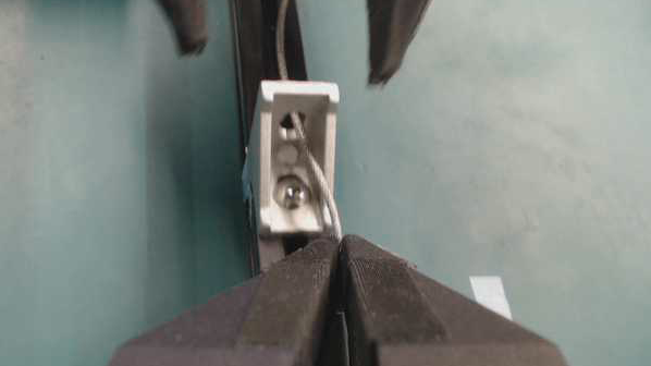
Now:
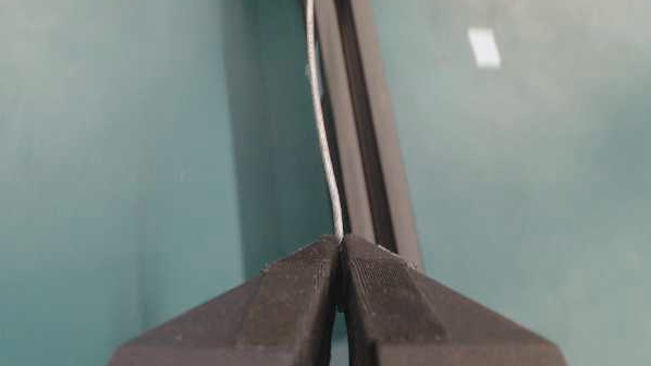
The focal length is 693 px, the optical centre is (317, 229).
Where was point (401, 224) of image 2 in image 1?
out of view
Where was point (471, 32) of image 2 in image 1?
[476, 281]
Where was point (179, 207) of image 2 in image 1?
out of view
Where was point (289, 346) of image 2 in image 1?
on the gripper
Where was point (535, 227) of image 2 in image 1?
out of view
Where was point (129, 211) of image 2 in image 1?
out of view
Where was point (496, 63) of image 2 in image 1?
hidden
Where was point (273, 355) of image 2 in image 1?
on the gripper
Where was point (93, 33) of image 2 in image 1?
out of view
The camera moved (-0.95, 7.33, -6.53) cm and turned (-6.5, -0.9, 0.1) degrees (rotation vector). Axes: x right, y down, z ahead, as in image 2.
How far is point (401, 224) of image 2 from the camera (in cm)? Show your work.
Match in image 1: out of view, so can't triangulate
Depth ≈ 19.8 cm
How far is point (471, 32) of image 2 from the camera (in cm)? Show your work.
Match in image 1: (476, 281)
Lens distortion: small
With the camera's turn undone = (476, 281) rotated by (6.5, 0.9, -0.1) degrees = (487, 202)
Disparity in y = 202 - 32 = 170 px
Pixels from centre = 202 - 229 = -27 px
Depth = (focal length × move down - pixels from centre × move ahead) / disparity = (693 × 7.33 - (-27) × (-6.53)) / 170 = (5079.69 - 176.31) / 170 = 4903.38 / 170 = 28.8 cm
